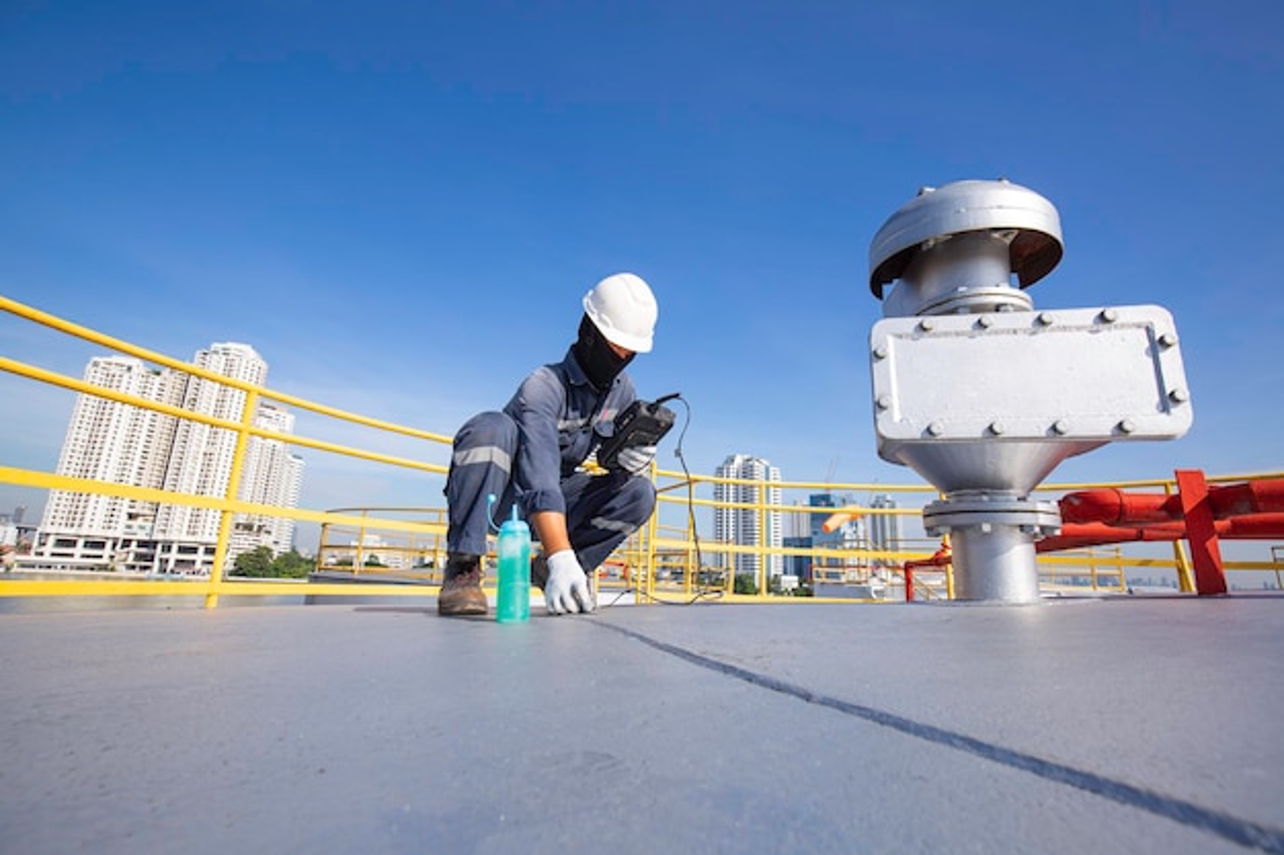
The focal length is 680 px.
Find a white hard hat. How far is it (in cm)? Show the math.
Position in the image: (624, 310)
Edge pixels: (604, 279), (649, 351)
Apparent size = √((649 - 604)² + (351 - 279)²) = 85 px
Physical size ≈ 24.1 cm
Distance = focal length × physical size / apparent size = 680 × 24.1 / 85 = 192.8 cm
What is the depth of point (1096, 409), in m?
1.362
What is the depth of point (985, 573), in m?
1.536
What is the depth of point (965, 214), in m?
1.515
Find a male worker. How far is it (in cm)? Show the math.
Position in the image: (556, 458)
Edge pixels: (483, 614), (638, 277)
Apparent size = √((638 - 483)² + (614 - 277)²) = 371 px
Physical size ≈ 104.4 cm
Distance = focal length × physical size / apparent size = 680 × 104.4 / 371 = 191.4 cm
